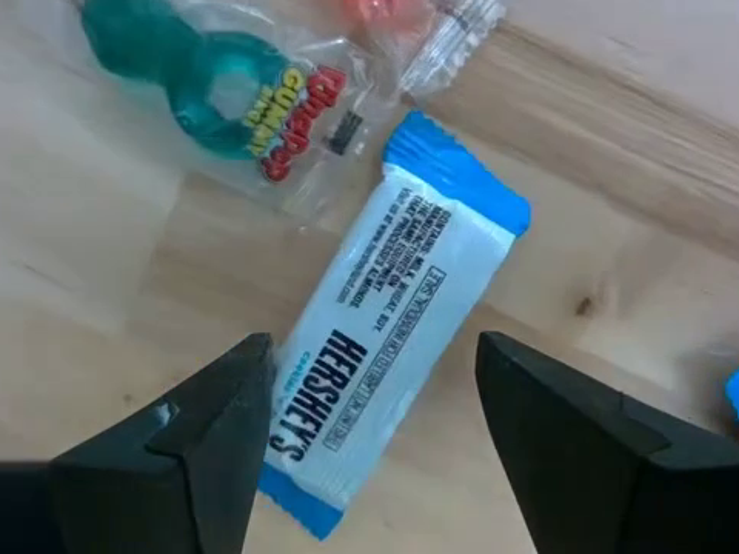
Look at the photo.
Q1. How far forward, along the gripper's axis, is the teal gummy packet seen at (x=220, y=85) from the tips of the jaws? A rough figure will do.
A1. Looking down the gripper's axis, the fingertips are behind the teal gummy packet seen at (x=220, y=85) by 1 cm.

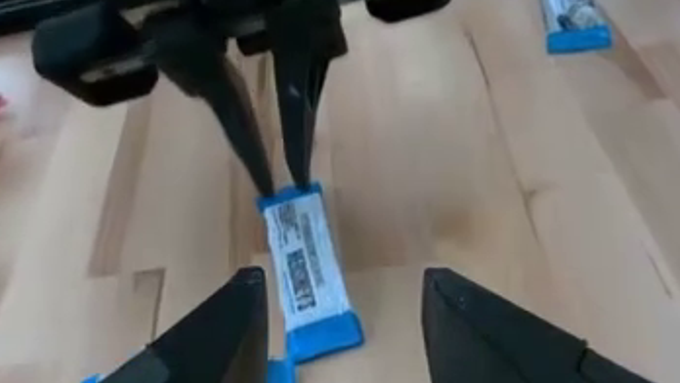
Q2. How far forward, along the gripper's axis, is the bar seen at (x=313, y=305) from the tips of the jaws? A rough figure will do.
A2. Looking down the gripper's axis, the fingertips are behind the bar seen at (x=313, y=305) by 14 cm.

